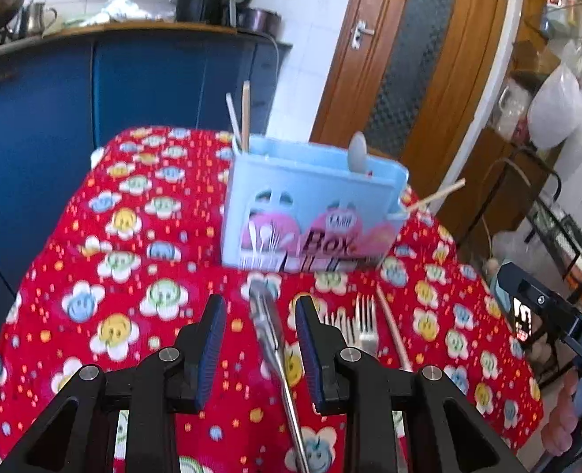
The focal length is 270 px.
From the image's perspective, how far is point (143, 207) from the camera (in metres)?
0.28

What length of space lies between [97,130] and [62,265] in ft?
1.74

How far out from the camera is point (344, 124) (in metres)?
1.49

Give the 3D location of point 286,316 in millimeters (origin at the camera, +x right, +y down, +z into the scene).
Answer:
(-3, 68, 225)

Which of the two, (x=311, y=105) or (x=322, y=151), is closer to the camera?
(x=322, y=151)

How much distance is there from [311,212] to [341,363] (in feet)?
0.55

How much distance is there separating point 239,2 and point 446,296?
5.557ft

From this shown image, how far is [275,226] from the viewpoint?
233mm

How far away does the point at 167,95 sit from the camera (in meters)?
0.71

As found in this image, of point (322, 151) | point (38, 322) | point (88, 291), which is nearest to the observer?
point (38, 322)

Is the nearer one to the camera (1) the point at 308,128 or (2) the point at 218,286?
(2) the point at 218,286

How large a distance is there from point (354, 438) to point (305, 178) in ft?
0.61

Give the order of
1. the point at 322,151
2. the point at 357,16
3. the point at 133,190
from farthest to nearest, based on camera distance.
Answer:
the point at 357,16 → the point at 133,190 → the point at 322,151

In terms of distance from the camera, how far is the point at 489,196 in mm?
574

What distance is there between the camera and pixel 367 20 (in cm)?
109.1

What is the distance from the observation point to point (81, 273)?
18.9 centimetres

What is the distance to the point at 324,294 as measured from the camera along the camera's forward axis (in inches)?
10.04

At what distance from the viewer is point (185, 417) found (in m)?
0.14

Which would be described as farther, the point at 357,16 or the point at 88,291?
the point at 357,16

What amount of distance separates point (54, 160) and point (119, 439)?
0.62 m

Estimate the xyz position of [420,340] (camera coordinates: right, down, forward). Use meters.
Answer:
(0.134, 0.104, 0.241)

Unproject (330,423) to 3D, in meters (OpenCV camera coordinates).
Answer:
(0.032, 0.135, 0.163)

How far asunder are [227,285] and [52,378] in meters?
0.17
